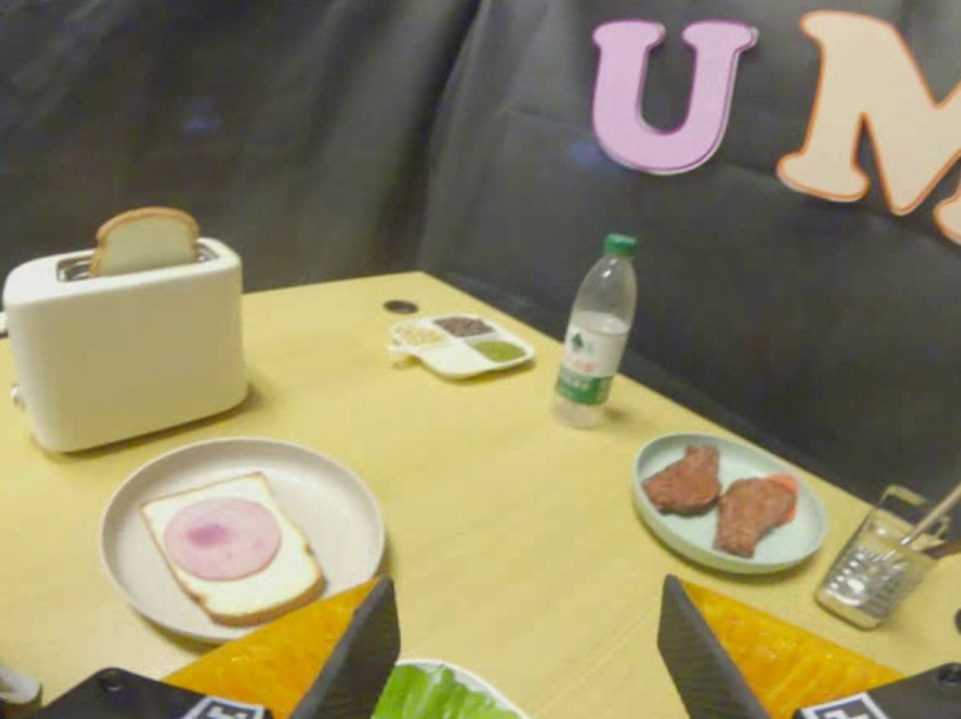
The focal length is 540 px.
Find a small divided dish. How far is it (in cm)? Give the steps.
Position in the image: (464, 347)
Opposite edges: (390, 345), (528, 345)
Apparent size = 528 - 390 = 138 px
Physical size: about 18.1 cm
Depth = focal length * physical size / apparent size = 540 * 18.1 / 138 = 70.8 cm
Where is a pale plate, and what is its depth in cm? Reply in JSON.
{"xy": [326, 498], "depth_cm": 37.8}
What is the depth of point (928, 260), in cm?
50.2
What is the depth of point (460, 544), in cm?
38.9
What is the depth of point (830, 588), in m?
0.37
